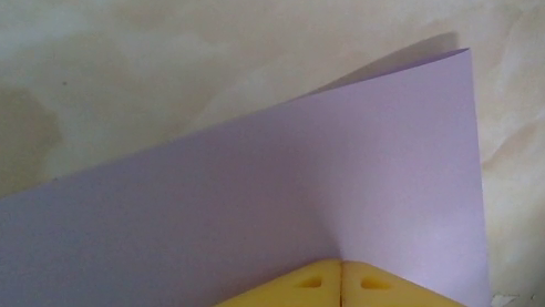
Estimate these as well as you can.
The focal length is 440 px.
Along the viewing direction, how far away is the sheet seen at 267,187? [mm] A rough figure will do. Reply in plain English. 82 mm from the camera.
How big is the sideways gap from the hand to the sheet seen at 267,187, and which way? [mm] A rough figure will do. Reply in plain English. Maybe 14 mm left.
